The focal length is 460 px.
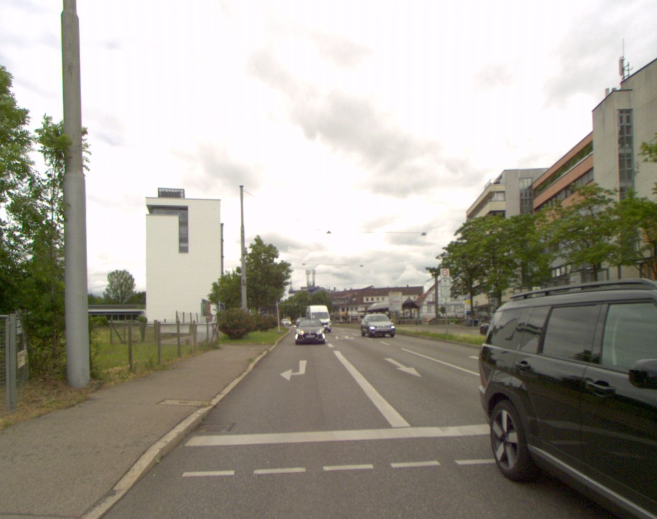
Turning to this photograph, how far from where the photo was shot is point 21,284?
8.90m

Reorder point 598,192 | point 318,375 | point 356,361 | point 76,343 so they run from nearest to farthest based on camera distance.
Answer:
point 76,343, point 318,375, point 356,361, point 598,192

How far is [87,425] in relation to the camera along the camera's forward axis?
255 inches

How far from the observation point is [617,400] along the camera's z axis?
9.36 ft

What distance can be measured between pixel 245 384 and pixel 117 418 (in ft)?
15.2

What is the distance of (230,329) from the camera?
26.9 m

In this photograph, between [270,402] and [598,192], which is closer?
[270,402]

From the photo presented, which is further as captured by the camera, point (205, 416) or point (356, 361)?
point (356, 361)

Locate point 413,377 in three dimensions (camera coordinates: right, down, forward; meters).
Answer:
(2.23, 3.15, 11.98)

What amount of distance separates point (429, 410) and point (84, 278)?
6.86m

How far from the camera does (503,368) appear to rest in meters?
4.33

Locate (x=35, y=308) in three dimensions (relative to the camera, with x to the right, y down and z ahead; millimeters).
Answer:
(-6018, 1019, 9224)

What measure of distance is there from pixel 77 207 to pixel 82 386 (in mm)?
3377

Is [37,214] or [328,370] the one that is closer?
[37,214]

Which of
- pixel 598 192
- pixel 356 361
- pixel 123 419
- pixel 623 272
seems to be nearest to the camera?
pixel 123 419

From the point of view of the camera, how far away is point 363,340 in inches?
1130

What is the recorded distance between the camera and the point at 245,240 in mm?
35070

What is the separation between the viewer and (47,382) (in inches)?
344

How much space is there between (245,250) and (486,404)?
31.5 meters

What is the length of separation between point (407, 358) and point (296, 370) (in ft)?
16.2

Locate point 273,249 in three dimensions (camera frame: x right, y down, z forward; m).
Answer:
(-4.95, -0.66, 41.35)

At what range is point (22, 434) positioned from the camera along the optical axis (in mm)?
5922

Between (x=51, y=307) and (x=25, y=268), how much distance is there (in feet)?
2.88
